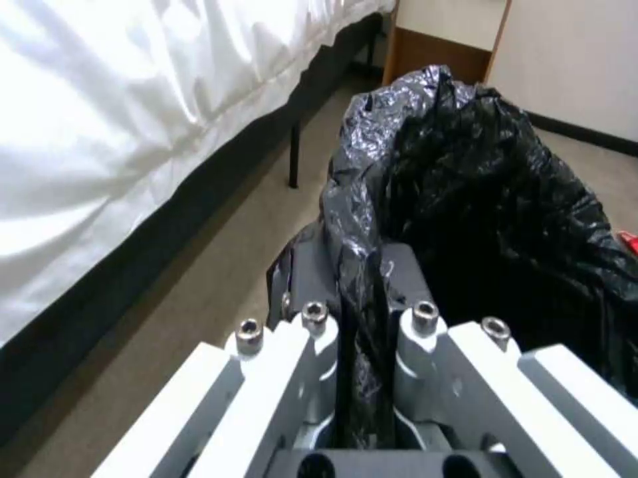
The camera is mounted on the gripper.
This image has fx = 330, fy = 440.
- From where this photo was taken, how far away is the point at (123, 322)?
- It's about 634 millimetres away.
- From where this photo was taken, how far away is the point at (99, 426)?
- It's about 511 millimetres away.
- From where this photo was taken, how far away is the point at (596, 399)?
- It's about 67 millimetres away.
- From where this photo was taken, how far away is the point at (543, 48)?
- It's about 1438 millimetres away.
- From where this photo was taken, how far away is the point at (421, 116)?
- It's about 141 millimetres away.
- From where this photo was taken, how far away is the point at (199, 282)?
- It's about 723 millimetres away.
